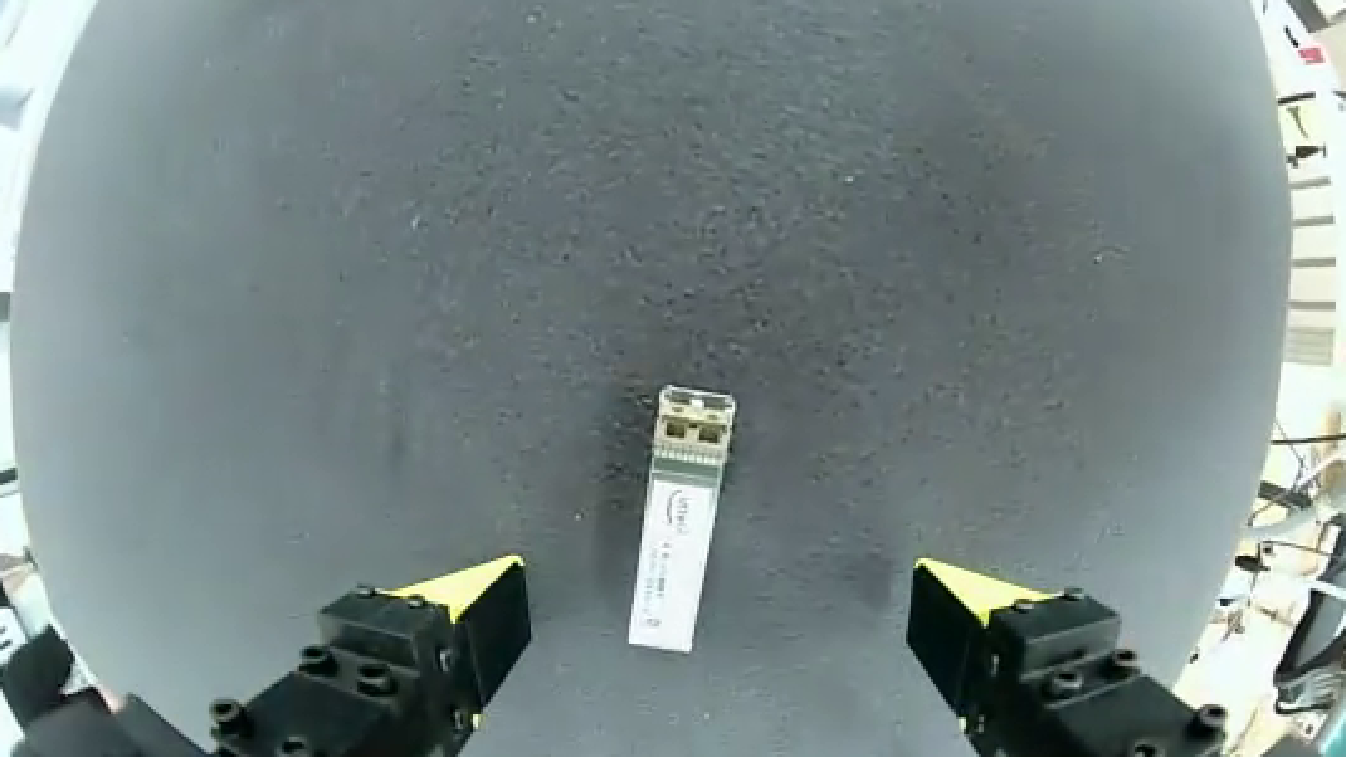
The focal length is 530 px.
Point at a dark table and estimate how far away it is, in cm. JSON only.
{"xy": [645, 61], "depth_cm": 10.0}
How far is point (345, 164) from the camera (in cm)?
9.8
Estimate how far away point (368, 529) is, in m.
0.105
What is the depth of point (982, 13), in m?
0.101
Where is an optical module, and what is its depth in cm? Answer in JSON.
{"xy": [685, 521], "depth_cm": 9.9}
